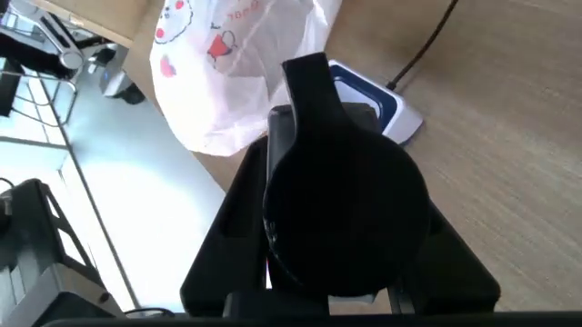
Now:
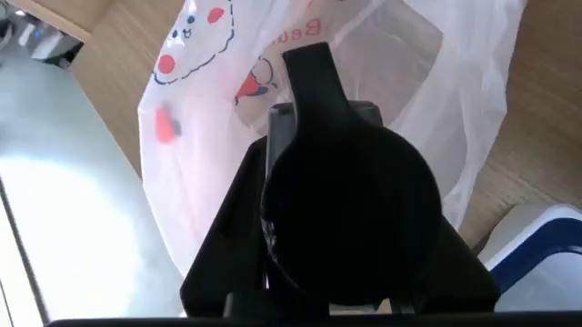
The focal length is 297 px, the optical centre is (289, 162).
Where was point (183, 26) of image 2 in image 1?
[164, 12]
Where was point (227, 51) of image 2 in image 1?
[192, 23]
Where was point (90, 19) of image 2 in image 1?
[131, 31]
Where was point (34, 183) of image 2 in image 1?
[111, 184]
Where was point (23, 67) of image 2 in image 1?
[94, 93]
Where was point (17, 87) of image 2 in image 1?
[92, 109]
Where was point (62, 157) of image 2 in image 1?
[129, 159]
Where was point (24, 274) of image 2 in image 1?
[113, 255]
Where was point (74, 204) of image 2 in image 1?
[142, 196]
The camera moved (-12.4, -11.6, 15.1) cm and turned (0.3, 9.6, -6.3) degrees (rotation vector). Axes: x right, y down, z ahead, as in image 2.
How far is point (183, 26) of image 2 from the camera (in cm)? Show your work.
In image 1: (164, 12)
Lens distortion: small
Without the rotation = (164, 12) rotated by (-0.3, -9.6, 6.3) degrees = (120, -16)
Disparity in x = 120 − 183 = -63 px
Pixels from centre = 120 − 289 = -169 px
Depth = (focal length × move right − pixels from centre × move ahead) ÷ disparity = (297 × (-12.4) − (-169) × 15.1) ÷ (-63) = (-3682.8 − (-2551.9)) ÷ (-63) = -1130.9 ÷ (-63) = 18.0 cm
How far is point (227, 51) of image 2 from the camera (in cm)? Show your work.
In image 1: (192, 23)
Lens distortion: small
Without the rotation = (192, 23) rotated by (-0.3, -9.6, 6.3) degrees = (151, 2)
Disparity in x = 151 − 227 = -76 px
Pixels from centre = 151 − 289 = -138 px
Depth = (focal length × move right − pixels from centre × move ahead) ÷ disparity = (297 × (-12.4) − (-138) × 15.1) ÷ (-76) = (-3682.8 − (-2083.8)) ÷ (-76) = -1599 ÷ (-76) = 21.0 cm
